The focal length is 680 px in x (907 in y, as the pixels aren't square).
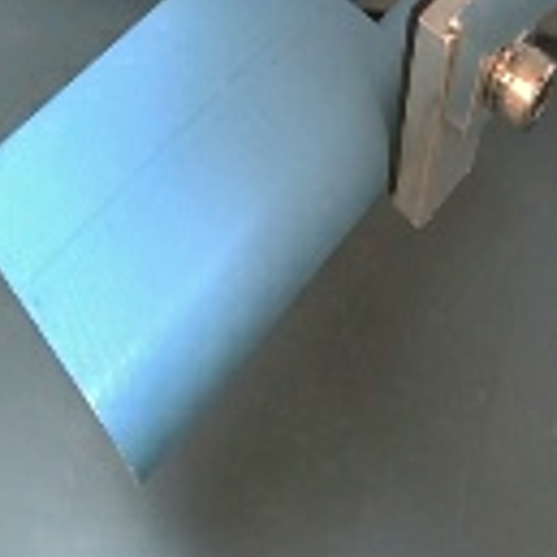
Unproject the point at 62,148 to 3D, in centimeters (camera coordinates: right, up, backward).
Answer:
(-3.9, 1.8, -12.2)

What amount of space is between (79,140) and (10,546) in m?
0.11

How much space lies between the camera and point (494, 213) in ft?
0.80

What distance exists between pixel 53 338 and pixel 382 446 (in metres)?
0.12

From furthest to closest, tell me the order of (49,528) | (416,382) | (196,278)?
(416,382) > (49,528) > (196,278)

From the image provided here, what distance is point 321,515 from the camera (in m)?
0.20

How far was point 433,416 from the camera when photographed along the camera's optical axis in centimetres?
21.3

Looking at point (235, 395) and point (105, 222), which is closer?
point (105, 222)

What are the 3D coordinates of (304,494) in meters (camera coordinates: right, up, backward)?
(0.008, -0.047, -0.202)

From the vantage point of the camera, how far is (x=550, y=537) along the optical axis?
7.84 inches

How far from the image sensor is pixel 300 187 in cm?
11.9

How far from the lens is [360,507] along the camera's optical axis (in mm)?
202

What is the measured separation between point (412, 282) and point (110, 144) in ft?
0.44

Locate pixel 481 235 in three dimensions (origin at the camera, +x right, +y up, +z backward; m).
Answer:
(0.073, 0.012, -0.240)

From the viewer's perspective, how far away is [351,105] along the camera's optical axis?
12.6cm

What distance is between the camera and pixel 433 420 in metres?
0.21

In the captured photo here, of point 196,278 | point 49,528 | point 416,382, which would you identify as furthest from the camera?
point 416,382

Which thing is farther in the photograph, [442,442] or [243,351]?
[442,442]

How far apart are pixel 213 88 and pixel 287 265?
0.03 meters

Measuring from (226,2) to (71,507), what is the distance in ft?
0.40

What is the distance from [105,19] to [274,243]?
19.2 centimetres

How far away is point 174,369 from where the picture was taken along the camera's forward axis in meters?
0.11
